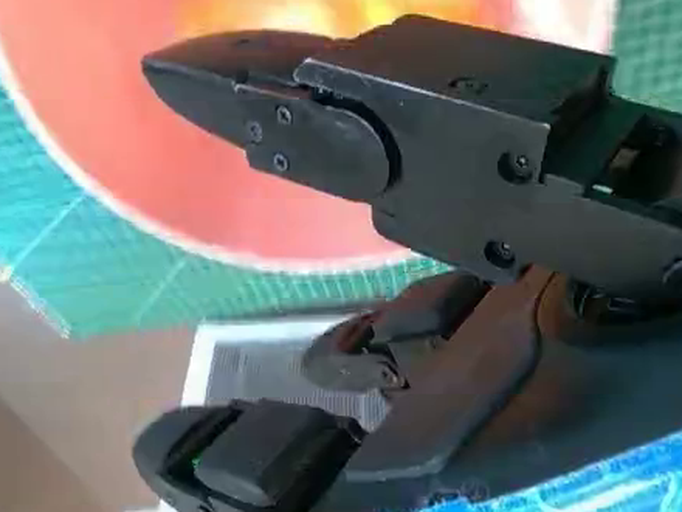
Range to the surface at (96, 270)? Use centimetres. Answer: 42.6 centimeters
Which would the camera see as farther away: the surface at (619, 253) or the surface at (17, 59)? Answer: The surface at (17, 59)
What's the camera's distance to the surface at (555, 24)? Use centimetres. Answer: 19.5 centimeters
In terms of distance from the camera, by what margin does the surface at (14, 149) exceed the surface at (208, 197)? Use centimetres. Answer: 7.5 centimeters
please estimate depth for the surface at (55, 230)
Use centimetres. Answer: 39.7 centimeters
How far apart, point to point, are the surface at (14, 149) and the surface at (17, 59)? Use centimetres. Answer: 16.8 centimeters
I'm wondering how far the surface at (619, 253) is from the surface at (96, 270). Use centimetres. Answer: 41.2 centimeters
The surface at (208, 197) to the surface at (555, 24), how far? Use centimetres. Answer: 16.0 centimeters
